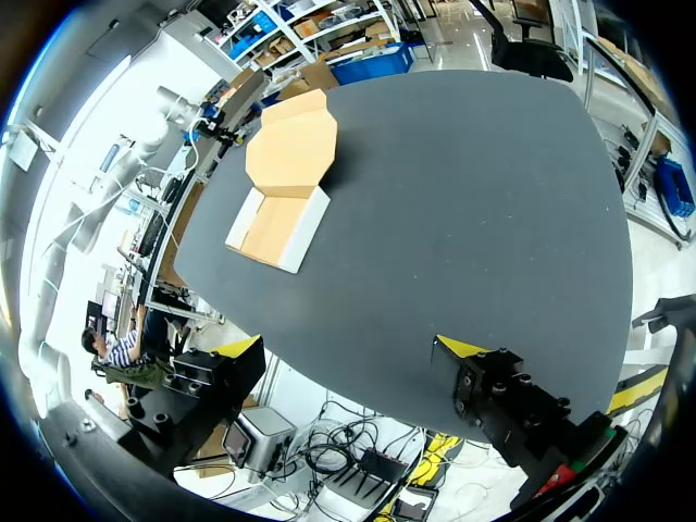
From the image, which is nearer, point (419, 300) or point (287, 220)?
point (419, 300)

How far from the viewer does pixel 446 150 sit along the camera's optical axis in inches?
12.18

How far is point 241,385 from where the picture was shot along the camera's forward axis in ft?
0.253

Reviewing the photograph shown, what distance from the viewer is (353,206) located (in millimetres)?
353

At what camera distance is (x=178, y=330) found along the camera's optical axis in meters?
1.711

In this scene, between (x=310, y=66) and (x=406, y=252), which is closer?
(x=406, y=252)

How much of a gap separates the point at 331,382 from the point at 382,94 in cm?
59.5

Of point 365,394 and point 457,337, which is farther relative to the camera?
point 365,394

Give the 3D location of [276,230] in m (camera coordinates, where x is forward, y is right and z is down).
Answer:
(0.421, -0.141, -0.061)

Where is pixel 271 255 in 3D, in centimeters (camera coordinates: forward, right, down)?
(40.5, -14.6, -1.2)

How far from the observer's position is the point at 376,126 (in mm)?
400

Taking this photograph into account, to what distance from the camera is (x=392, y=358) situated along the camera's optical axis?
0.250 m

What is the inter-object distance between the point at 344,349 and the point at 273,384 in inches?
43.04

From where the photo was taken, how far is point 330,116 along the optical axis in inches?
12.41

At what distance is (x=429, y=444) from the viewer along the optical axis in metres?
0.706

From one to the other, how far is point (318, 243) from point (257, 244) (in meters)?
0.158

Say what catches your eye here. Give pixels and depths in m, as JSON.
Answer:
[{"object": "box", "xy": [277, 223], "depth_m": 0.426}]

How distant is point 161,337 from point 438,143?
7.005ft
